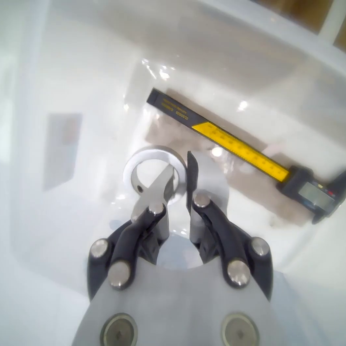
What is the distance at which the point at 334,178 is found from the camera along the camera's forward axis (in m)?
0.154

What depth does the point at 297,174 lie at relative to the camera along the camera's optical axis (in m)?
0.145

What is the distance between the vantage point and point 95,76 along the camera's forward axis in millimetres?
161

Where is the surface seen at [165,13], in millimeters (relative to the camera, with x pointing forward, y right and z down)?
(132, -7, -146)

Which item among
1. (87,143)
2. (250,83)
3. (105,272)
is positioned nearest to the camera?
(105,272)

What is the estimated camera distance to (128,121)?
170mm

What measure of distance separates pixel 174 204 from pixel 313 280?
0.230 metres

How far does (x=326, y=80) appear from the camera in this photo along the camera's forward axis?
5.07 inches

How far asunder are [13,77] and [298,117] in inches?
12.56

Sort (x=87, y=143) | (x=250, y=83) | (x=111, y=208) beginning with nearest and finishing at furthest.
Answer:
(x=250, y=83), (x=87, y=143), (x=111, y=208)

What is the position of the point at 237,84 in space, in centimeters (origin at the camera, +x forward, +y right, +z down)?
(14.2, 6.1, -8.5)

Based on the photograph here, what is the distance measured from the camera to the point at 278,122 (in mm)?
147

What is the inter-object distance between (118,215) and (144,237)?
148 mm

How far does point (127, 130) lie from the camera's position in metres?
0.174

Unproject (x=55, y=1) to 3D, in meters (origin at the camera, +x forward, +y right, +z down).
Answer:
(0.142, -0.122, -0.176)

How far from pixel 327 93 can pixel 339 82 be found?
1.6 centimetres

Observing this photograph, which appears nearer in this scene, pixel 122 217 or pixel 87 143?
pixel 87 143

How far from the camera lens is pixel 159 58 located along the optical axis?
0.475 feet

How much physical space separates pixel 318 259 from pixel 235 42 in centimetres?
28.0

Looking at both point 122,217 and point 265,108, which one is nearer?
point 265,108

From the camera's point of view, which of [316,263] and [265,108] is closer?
[265,108]

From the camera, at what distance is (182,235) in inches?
8.14

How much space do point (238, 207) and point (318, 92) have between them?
0.143 metres
